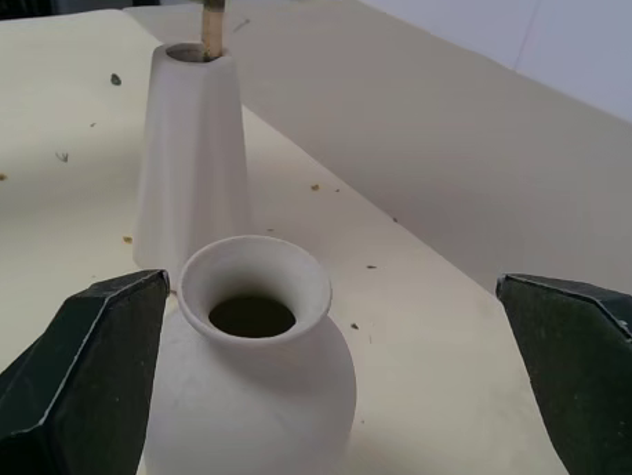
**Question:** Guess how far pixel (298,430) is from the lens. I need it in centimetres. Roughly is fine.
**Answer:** 17 centimetres or so.

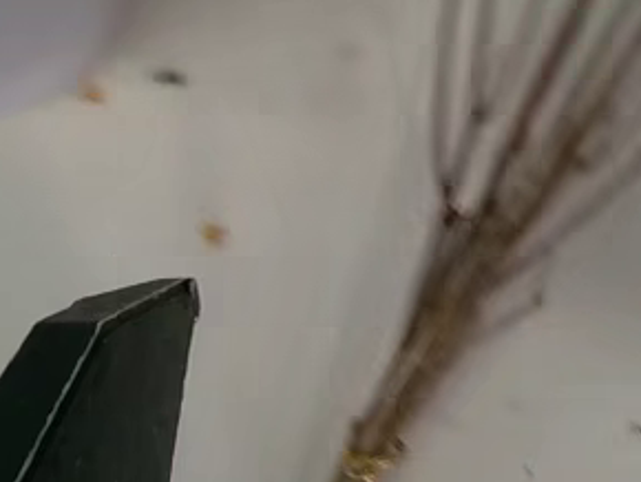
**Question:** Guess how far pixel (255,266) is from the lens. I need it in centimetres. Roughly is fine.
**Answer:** 18 centimetres or so.

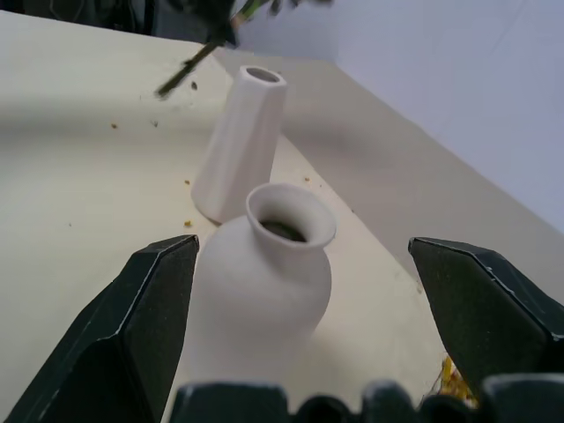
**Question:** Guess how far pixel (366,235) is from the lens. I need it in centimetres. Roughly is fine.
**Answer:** 42 centimetres or so.

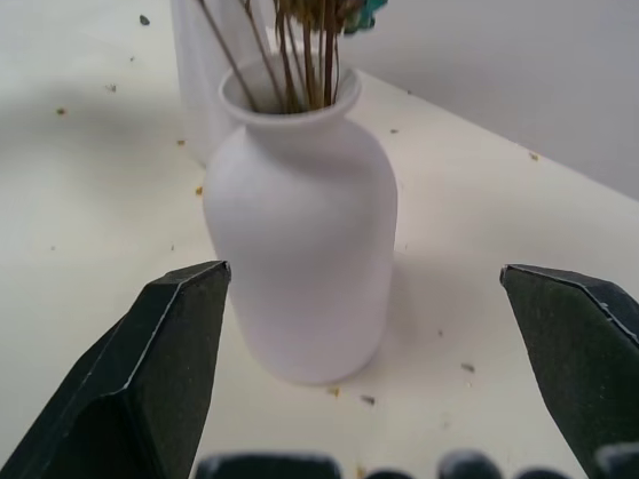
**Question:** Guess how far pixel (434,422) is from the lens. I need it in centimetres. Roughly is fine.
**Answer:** 21 centimetres or so.

